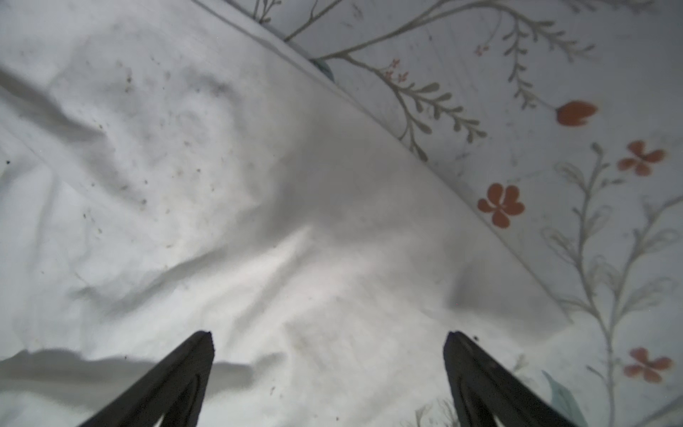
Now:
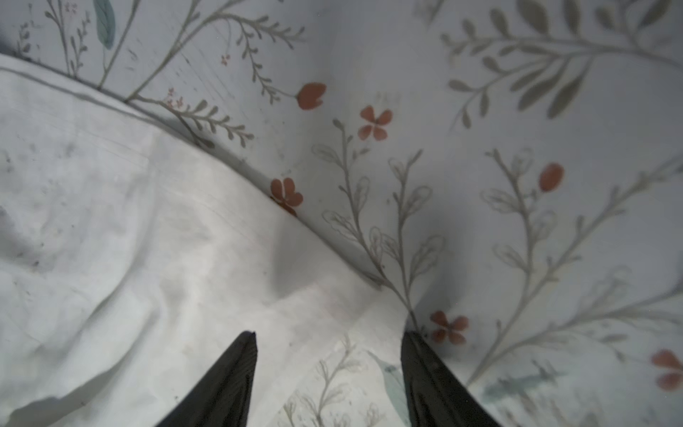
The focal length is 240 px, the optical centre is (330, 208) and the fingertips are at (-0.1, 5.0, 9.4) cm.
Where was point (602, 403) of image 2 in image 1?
out of view
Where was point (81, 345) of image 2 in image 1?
[165, 299]
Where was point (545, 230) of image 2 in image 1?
out of view
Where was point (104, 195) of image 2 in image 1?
[249, 150]
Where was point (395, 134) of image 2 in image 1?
[660, 174]
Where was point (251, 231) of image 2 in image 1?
[437, 239]
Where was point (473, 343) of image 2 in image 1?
[668, 384]
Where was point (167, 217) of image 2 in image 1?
[327, 201]
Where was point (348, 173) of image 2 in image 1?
[589, 198]
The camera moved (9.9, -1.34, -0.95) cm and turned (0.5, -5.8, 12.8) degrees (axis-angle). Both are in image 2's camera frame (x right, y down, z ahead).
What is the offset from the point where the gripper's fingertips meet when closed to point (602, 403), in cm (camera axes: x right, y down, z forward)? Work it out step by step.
Match in image 1: out of view, so can't triangulate
Estimated depth ≈ 7.8 cm
Right of the camera ≈ 8.9 cm
Down from the camera ≈ 5.9 cm
From the fingertips = (right, down, depth) − fingertips = (8.9, 5.9, 7.8) − (-0.1, 5.0, 9.4) = (9.0, 0.9, -1.6) cm
Is that point where the fingertips would close? no
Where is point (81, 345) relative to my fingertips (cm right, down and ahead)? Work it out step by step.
Match in image 1: (165, 299)
Lens distortion: small
Corrected for the turn = (165, 299) rotated by (-0.5, 5.8, -12.8) degrees = (220, 326)
Parallax in x = 220 − 81 = 139 px
Pixels from centre = 220 − 330 = -110 px
Depth = (focal length × move right − pixels from centre × move ahead) ÷ parallax = (240 × 9.9 − (-110) × (-0.95)) ÷ 139 = (2376 − 104.5) ÷ 139 = 2271.5 ÷ 139 = 16.3 cm
Right of the camera ≈ -16.9 cm
Down from the camera ≈ 8.7 cm
From the fingertips = (right, down, depth) − fingertips = (-16.9, 8.7, 16.3) − (-0.1, 5.0, 9.4) = (-16.8, 3.7, 6.9) cm
Is that point where the fingertips would close? no
